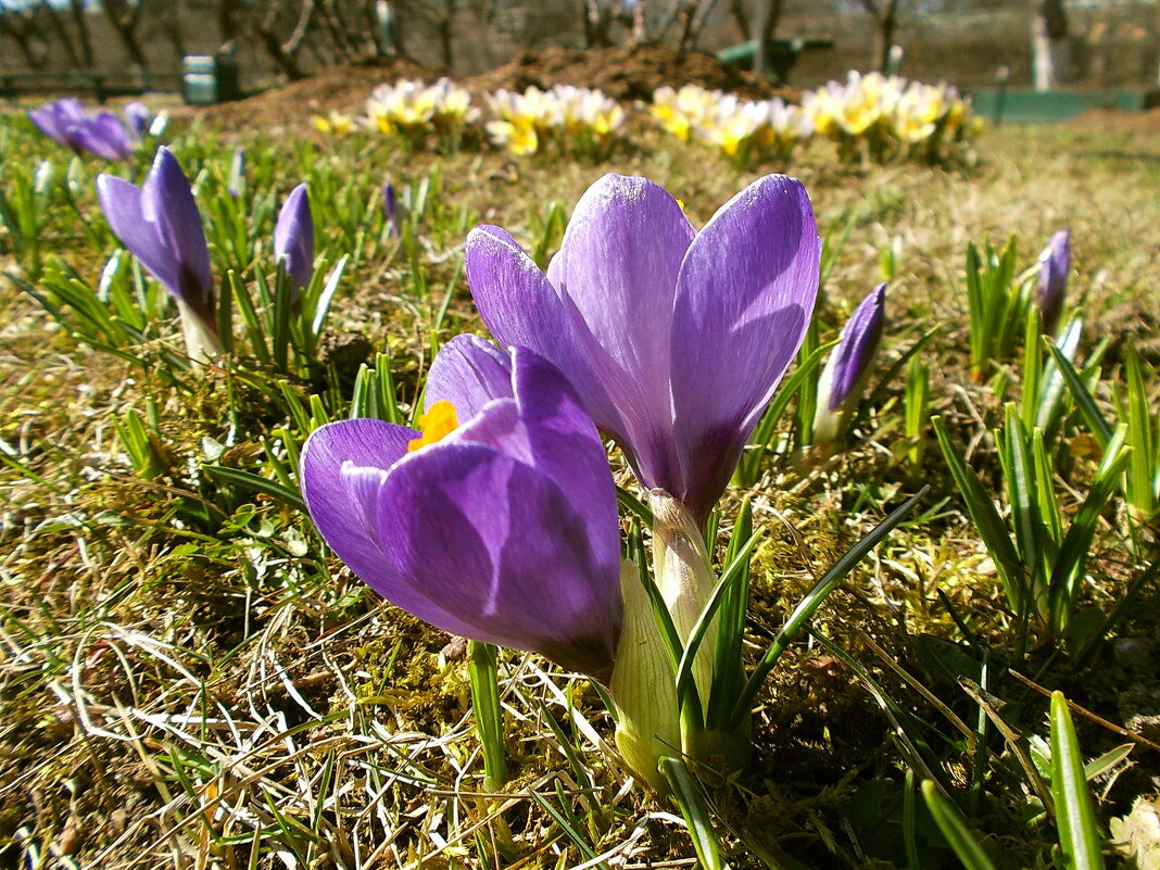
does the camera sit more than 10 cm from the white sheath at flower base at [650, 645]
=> Yep.
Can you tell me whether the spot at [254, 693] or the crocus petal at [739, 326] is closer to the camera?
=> Closer: the crocus petal at [739, 326]
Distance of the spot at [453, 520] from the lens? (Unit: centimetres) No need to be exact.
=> It's 14 cm away.
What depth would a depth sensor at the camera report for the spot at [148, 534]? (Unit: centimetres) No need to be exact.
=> It's roughly 20 cm from the lens.
